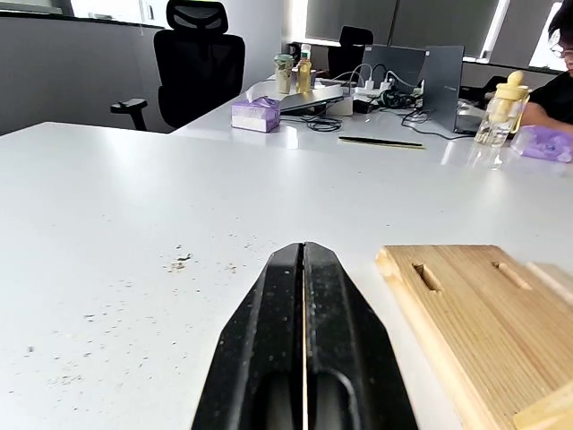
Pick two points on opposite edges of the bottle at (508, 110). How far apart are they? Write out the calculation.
True span ≈ 8.7 cm
Endpoints: (490, 103), (521, 116)
Apparent span = √((521 - 490)² + (116 - 103)²) = 34 px
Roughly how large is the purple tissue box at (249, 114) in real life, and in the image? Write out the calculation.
True span ≈ 12.4 cm
Endpoints: (232, 114), (279, 114)
Apparent span = 279 - 232 = 47 px
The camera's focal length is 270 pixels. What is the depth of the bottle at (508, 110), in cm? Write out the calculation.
Depth = focal length · true span / apparent span = 270 · 8.7 / 34 = 69.1 cm
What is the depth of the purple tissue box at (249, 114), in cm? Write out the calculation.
Depth = focal length · true span / apparent span = 270 · 12.4 / 47 = 71.2 cm
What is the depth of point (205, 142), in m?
0.58
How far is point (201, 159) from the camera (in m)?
0.50
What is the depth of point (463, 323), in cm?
21.3
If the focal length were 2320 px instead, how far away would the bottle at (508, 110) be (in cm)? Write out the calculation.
Depth = focal length · true span / apparent span = 2320 · 8.7 / 34 = 593.6 cm
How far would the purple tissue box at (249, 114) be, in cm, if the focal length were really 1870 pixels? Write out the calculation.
Depth = focal length · true span / apparent span = 1870 · 12.4 / 47 = 493.4 cm
